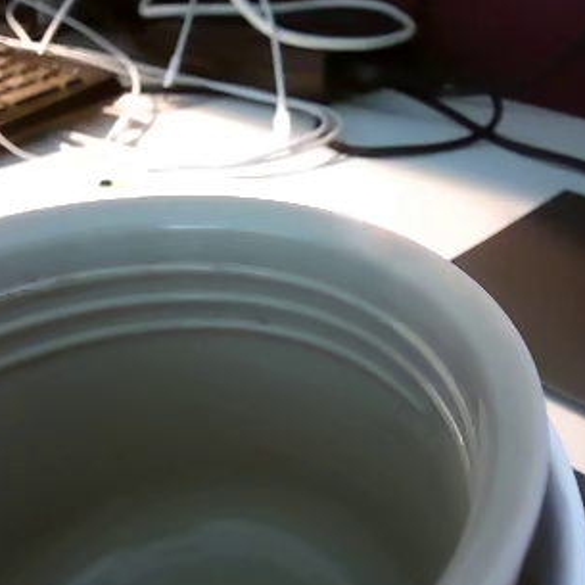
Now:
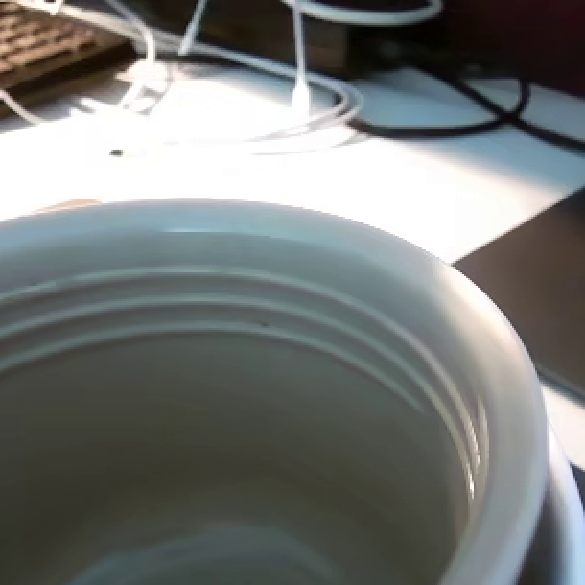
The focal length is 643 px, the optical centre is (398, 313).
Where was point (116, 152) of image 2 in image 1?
[105, 183]
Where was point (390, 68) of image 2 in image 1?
[368, 90]
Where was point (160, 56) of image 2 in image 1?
[144, 89]
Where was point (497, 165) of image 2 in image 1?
[472, 179]
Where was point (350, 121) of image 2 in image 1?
[329, 143]
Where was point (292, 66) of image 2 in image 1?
[272, 92]
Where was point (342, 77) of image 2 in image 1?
[321, 101]
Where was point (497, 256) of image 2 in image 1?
[475, 264]
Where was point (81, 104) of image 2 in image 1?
[70, 138]
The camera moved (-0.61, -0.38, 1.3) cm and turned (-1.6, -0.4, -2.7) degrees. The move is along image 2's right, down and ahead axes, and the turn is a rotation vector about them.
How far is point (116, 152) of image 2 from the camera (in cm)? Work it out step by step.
In image 1: (105, 183)
Lens distortion: small
With the camera's turn undone = (105, 183) rotated by (1.6, 0.4, 2.7) degrees = (115, 151)
Parallax in x = 115 − 116 = -1 px, too small to triangulate
Estimated depth ≈ 32.6 cm
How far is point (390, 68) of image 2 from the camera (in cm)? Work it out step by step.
In image 1: (368, 90)
Lens distortion: small
With the camera's turn undone = (368, 90) rotated by (1.6, 0.4, 2.7) degrees = (383, 69)
Parallax in x = 383 − 390 = -7 px, too small to triangulate
Estimated depth ≈ 50.0 cm
